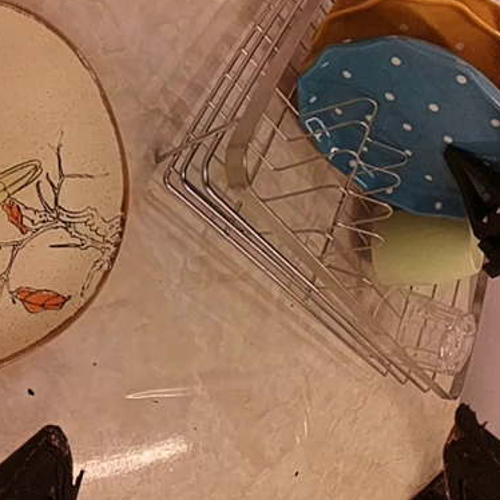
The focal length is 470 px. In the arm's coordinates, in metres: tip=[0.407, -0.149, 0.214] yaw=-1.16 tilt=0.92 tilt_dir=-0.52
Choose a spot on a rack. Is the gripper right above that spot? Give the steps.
Rack: at (245, 169)
Spot straight below the gripper: (2, 329)
Gap right in the image ≈ 0.090 m
Gap up in the image ≈ 0.080 m
Image right, in the arm's axes = (cos(yaw), sin(yaw)) = (cos(-1.16), sin(-1.16)) = (0.399, -0.917)
Image up, in the arm's axes = (-sin(yaw), cos(yaw)) = (0.917, 0.399)
Move = gap right × image right + gap up × image up = 0.090 × (0.399, -0.917) + 0.080 × (0.917, 0.399) = (0.109, -0.051) m
Target = tip + move = (0.407, -0.149) + (0.109, -0.051) = (0.516, -0.200) m
Distance to move = √(0.109² + (-0.051)²) = 0.120 m
Lined up (within 0.02 m)? 0.120 ≥ 0.02, so no
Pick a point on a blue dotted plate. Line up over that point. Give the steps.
Blue dotted plate: at (385, 102)
Spot straight below the gripper: (2, 329)
Gap right in the image ≈ 0.247 m
Gap up in the image ≈ 0.147 m
Image right, in the arm's axes = (cos(yaw), sin(yaw)) = (cos(-1.16), sin(-1.16)) = (0.399, -0.917)
Image up, in the arm's axes = (-sin(yaw), cos(yaw)) = (0.917, 0.399)
Move = gap right × image right + gap up × image up = 0.247 × (0.399, -0.917) + 0.147 × (0.917, 0.399) = (0.233, -0.168) m
Target = tip + move = (0.407, -0.149) + (0.233, -0.168) = (0.640, -0.317) m
Distance to move = √(0.233² + (-0.168)²) = 0.287 m
Lined up before moving (within 0.02 m)? 0.287 ≥ 0.02, so no
